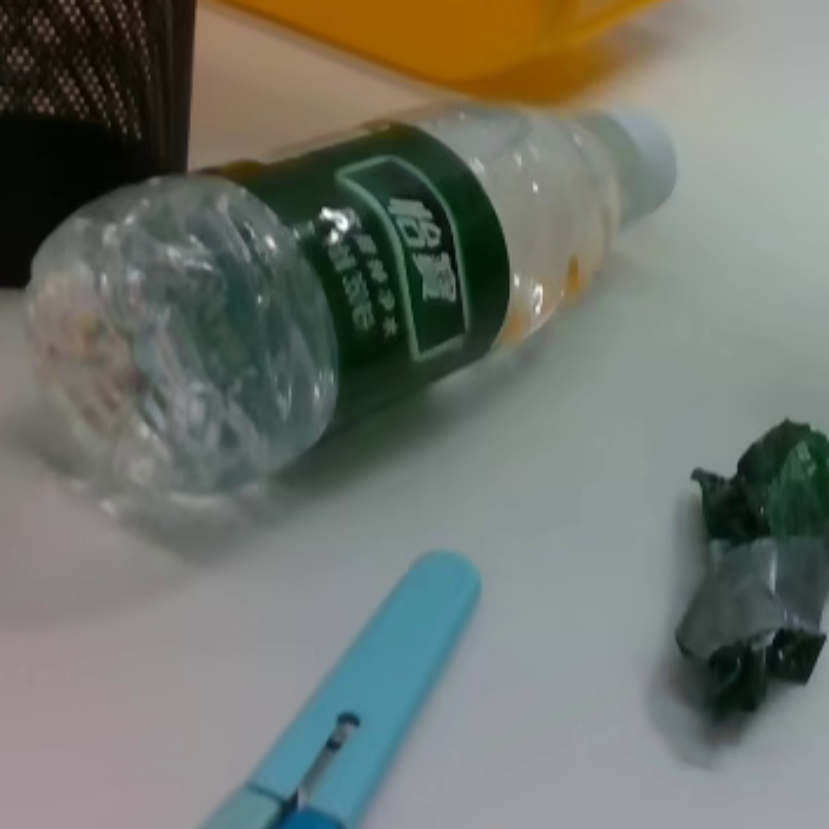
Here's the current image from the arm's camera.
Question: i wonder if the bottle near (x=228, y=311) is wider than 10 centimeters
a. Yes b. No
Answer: b

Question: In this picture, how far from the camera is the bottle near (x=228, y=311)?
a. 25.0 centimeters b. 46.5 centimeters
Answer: a

